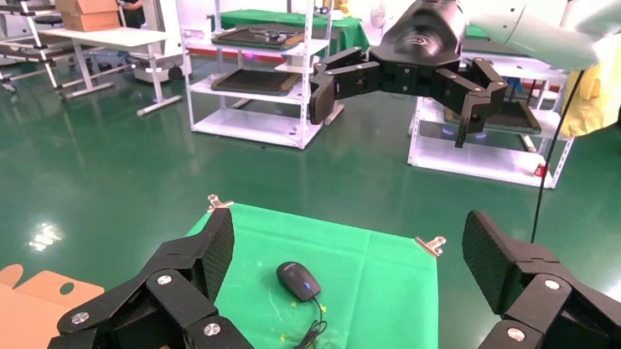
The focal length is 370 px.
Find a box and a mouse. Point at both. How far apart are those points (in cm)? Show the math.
Box: pixel (89, 11), depth: about 280.6 cm
Mouse: pixel (297, 279), depth: about 70.7 cm
Difference across the image: about 241.4 cm
Depth difference = 280.6 - 70.7 = 209.9 cm
Straight-line distance = sqrt(difference across the image^2 + depth difference^2) = sqrt(241.4^2 + 209.9^2) = 319.9 cm
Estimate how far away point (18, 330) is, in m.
0.570
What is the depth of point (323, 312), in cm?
68.8
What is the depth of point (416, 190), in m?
2.187
